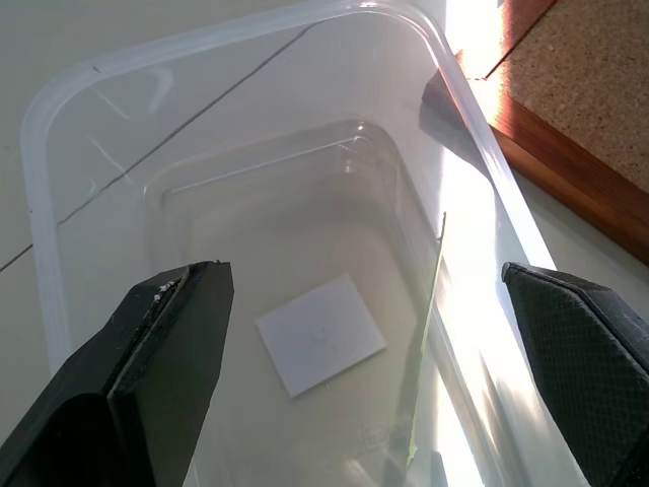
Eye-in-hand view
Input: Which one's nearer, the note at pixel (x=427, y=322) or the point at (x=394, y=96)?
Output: The note at pixel (x=427, y=322), it seems.
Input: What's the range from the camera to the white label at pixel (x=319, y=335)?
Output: About 158 millimeters from the camera.
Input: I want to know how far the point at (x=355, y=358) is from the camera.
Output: Roughly 156 millimeters from the viewpoint.
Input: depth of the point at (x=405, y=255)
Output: The camera is 167 millimeters from the point at (x=405, y=255).
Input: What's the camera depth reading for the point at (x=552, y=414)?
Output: 81 millimeters, roughly.
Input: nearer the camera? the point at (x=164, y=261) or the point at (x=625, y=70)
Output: It's the point at (x=164, y=261).
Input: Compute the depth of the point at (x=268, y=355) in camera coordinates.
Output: Roughly 155 millimeters from the viewpoint.
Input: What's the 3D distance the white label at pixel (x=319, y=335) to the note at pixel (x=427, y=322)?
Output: About 43 millimeters apart.
